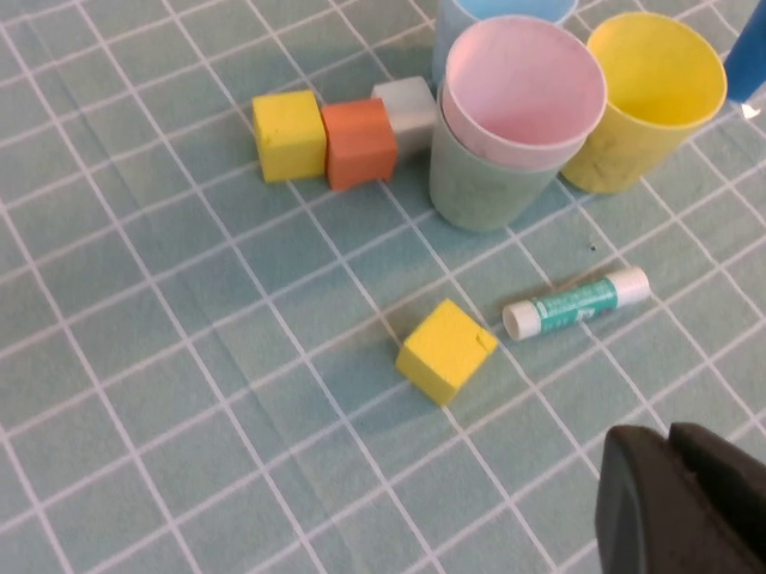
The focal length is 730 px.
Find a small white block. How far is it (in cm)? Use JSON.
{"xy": [405, 104], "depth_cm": 42.9}
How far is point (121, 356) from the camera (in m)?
0.377
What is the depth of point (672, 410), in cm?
40.3
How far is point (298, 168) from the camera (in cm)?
42.4
